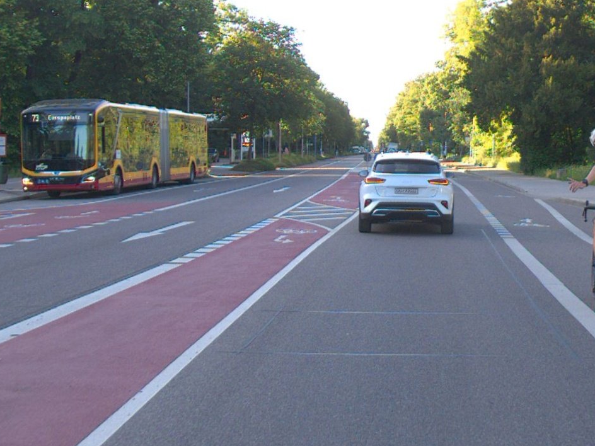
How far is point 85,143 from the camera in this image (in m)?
35.3

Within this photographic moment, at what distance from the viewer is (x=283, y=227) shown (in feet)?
69.1

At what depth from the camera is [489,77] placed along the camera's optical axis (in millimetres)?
61063

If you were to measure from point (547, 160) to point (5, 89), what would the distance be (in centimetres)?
3124

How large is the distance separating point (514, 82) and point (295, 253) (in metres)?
46.6

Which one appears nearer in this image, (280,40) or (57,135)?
(57,135)

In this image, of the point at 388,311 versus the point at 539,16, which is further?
the point at 539,16

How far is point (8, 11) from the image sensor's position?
53.3 metres

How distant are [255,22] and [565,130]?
2522 cm

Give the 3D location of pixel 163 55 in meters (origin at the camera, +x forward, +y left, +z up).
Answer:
(54.68, 7.05, 8.49)

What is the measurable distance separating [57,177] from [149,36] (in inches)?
803

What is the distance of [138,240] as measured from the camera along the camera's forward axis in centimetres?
1833

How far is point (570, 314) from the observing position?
971 centimetres

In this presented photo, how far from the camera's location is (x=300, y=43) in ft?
258

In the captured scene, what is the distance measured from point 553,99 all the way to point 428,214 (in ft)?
138

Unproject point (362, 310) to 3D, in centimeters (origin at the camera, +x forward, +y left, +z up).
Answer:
(996, -63, -81)

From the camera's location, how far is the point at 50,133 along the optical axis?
116ft

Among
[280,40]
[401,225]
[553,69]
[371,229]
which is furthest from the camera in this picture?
[280,40]

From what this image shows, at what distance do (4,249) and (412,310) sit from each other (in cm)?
912

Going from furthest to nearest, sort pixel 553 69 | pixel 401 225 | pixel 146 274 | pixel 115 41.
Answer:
pixel 553 69
pixel 115 41
pixel 401 225
pixel 146 274

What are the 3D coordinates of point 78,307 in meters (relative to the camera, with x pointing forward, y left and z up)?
(10.18, 2.08, -0.76)

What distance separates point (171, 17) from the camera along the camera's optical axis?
5819 centimetres

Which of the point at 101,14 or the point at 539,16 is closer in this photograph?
the point at 101,14
